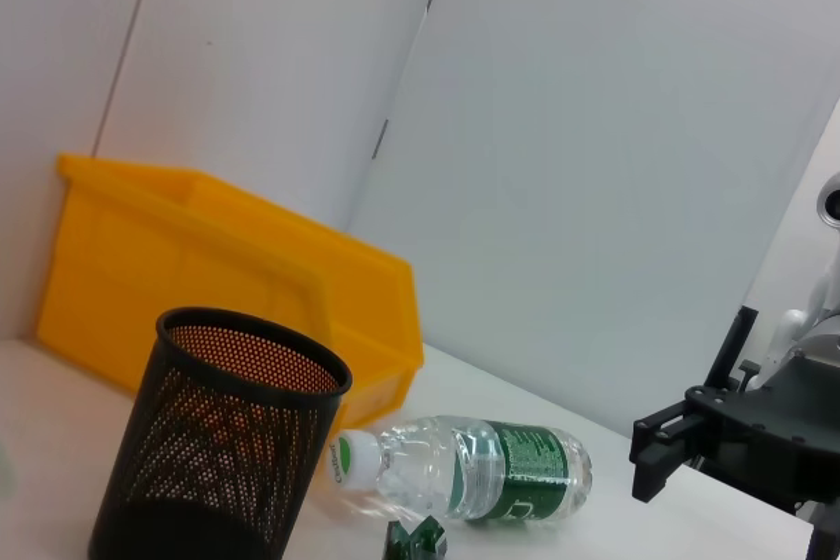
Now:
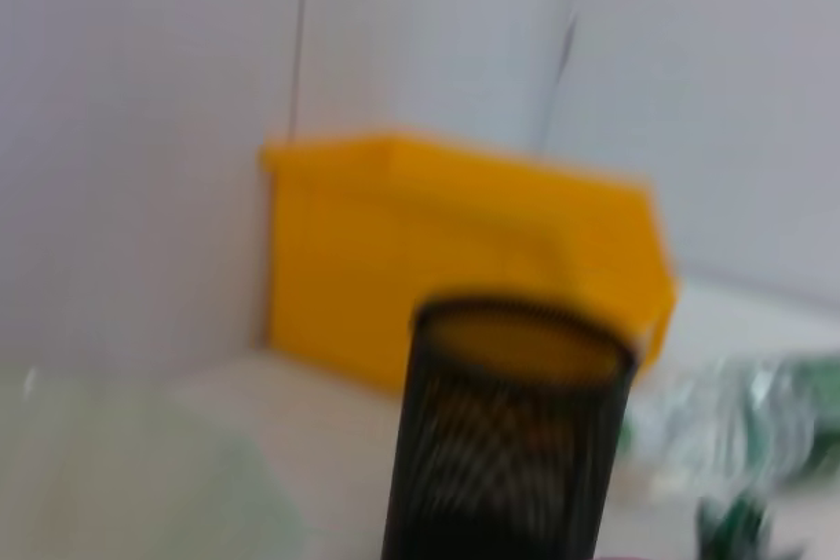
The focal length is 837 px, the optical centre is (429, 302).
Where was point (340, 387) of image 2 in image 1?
[96, 392]
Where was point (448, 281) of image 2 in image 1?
[216, 307]
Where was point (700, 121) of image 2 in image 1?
[482, 216]
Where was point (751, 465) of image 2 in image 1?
[448, 503]
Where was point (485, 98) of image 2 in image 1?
[295, 156]
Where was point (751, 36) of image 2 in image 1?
[531, 153]
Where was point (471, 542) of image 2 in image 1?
[176, 524]
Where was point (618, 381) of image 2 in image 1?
[330, 399]
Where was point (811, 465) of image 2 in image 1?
[502, 512]
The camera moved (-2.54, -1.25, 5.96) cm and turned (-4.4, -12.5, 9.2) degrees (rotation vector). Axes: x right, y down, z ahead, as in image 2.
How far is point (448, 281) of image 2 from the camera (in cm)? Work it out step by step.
In image 1: (216, 307)
Lens distortion: small
With the camera's turn undone = (216, 307) rotated by (4.4, 12.5, -9.2) degrees = (401, 262)
Shift in x = 401 - 448 = -47 px
Pixels from centre = 401 - 429 = -28 px
Depth = (focal length × move right - pixels from centre × move ahead) / shift = (837 × (-2.54) - (-28) × 5.96) / (-47) = (-2125.98 - (-166.88)) / (-47) = -1959.1 / (-47) = 41.7 cm
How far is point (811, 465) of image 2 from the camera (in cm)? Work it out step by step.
In image 1: (502, 512)
Lens distortion: small
With the camera's turn undone = (502, 512) rotated by (4.4, 12.5, -9.2) degrees = (718, 424)
Shift in x = 718 - 811 = -93 px
Pixels from centre = 718 - 429 = 289 px
Depth = (focal length × move right - pixels from centre × move ahead) / shift = (837 × (-2.54) - 289 × 5.96) / (-93) = (-2125.98 - 1722.44) / (-93) = -3848.42 / (-93) = 41.4 cm
